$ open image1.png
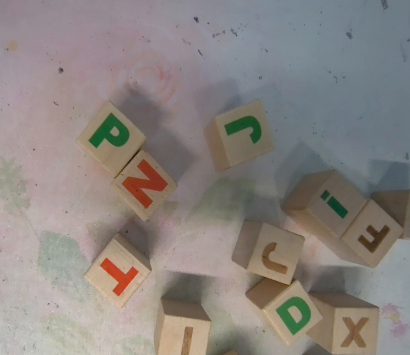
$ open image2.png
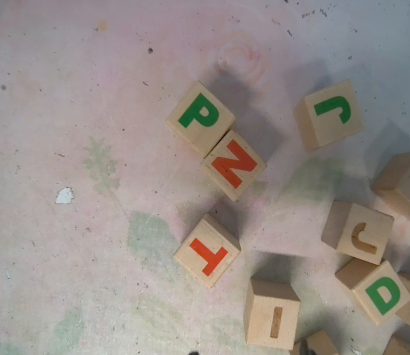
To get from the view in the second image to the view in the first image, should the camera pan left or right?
Right
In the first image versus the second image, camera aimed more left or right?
Right
